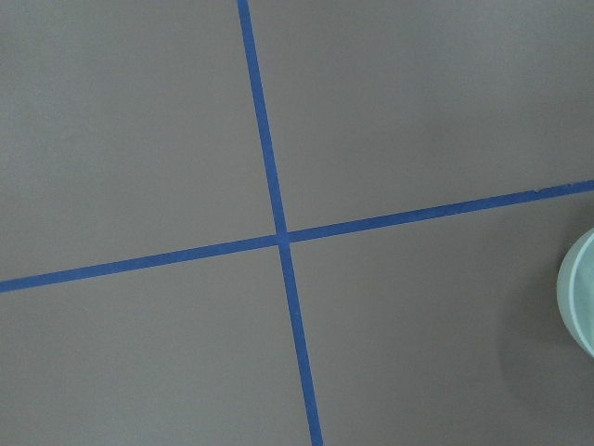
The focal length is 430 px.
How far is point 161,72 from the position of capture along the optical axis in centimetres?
40.6

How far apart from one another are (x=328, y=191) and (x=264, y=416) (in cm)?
21.1

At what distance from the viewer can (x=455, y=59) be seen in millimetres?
403

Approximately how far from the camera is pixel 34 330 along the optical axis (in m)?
0.40

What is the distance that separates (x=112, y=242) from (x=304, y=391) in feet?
0.73

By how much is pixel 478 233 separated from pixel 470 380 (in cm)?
13.2

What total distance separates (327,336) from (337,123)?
0.20 metres

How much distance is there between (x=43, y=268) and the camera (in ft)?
1.31

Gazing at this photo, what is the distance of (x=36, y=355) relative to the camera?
0.39m

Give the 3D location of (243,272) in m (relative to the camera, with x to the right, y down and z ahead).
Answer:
(-0.049, 0.043, 0.395)

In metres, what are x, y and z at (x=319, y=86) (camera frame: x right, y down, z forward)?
(0.021, -0.129, 0.403)

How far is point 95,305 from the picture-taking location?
1.299 ft

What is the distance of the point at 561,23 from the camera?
15.87 inches

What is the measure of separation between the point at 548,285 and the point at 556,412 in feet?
0.37

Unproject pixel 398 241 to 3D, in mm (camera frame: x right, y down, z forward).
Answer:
(93, 14, 395)

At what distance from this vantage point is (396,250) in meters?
0.40

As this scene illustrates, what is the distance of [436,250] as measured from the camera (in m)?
0.39

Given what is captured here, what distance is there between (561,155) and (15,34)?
527mm
